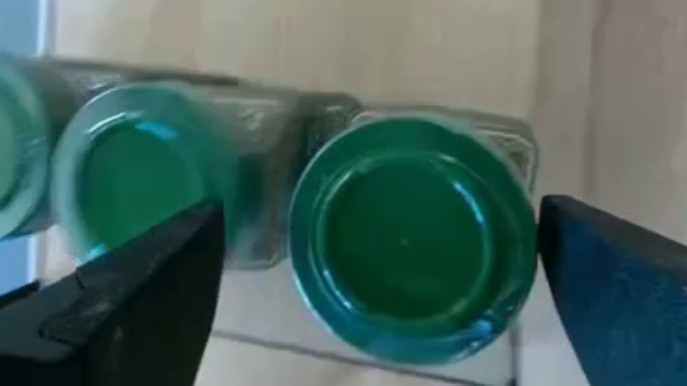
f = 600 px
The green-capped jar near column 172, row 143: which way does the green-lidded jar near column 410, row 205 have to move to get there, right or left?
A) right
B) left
B)
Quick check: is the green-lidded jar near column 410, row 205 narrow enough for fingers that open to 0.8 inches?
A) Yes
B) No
B)
